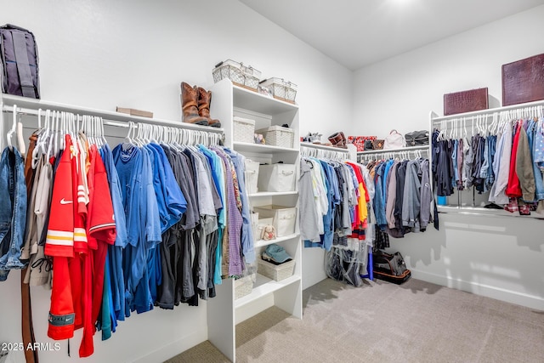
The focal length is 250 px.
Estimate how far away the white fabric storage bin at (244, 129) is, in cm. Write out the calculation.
Endpoints: (243, 117), (243, 142)
Physical size ≈ 19.8 cm
Size in the image = 142 − 117 = 25 px
Depth = focal length × physical size ÷ size in the image = 250 × 19.8 ÷ 25 = 198.0 cm
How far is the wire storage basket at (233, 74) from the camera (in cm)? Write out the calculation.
Endpoints: (212, 69), (260, 78)
Physical size ≈ 39.4 cm
Size in the image = √((260 − 212)² + (78 − 69)²) = 49 px
Depth = focal length × physical size ÷ size in the image = 250 × 39.4 ÷ 49 = 201.0 cm
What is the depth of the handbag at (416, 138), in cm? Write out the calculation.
Endpoints: (405, 139), (428, 136)
Physical size ≈ 28.7 cm
Size in the image = √((428 − 405)² + (139 − 136)²) = 23 px
Depth = focal length × physical size ÷ size in the image = 250 × 28.7 ÷ 23 = 312.0 cm
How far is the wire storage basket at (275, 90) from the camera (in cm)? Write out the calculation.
Endpoints: (259, 82), (296, 94)
Physical size ≈ 35.5 cm
Size in the image = √((296 − 259)² + (94 − 82)²) = 39 px
Depth = focal length × physical size ÷ size in the image = 250 × 35.5 ÷ 39 = 227.6 cm
